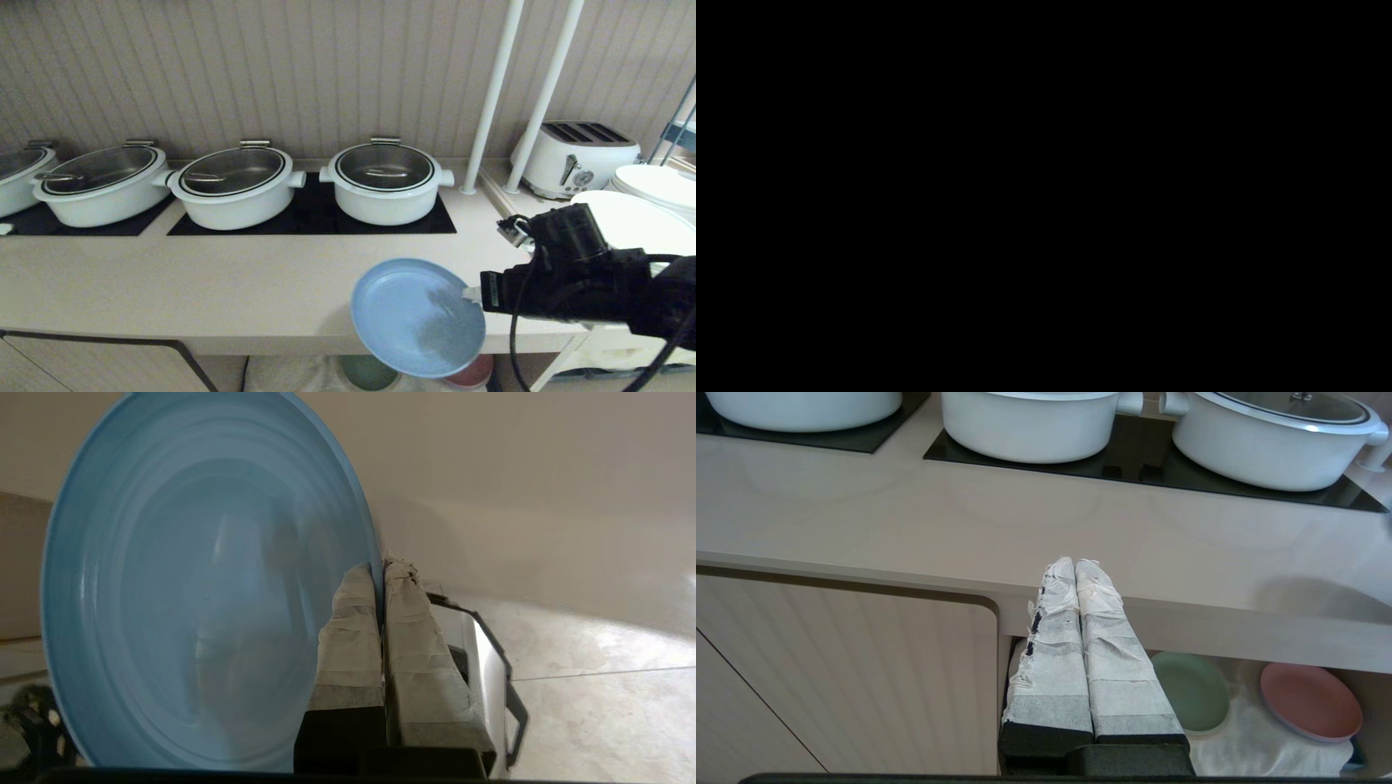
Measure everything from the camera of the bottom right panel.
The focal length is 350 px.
the cabinet door at pixel (x=842, y=675) observed depth (cm): 52.3
the green plate at pixel (x=1194, y=692) distance from viewpoint (cm): 80.5
closest to lens, the pink plate at pixel (x=1311, y=699) or the point at (x=948, y=472): point at (x=948, y=472)
depth at the point at (x=1106, y=503) (cm): 54.1
range to the point at (x=719, y=645) (cm): 48.5
depth to the point at (x=714, y=420) (cm): 59.8
